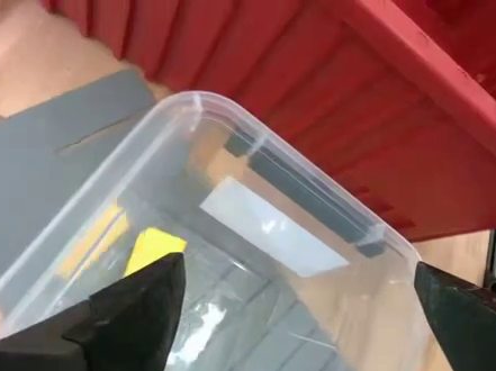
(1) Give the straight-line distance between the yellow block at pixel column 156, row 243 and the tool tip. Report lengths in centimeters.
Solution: I'd put it at 19.4 centimeters.
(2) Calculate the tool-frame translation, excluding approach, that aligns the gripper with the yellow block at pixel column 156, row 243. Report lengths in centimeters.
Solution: The gripper should go 9.3 centimeters to the left and 6.8 centimeters down.
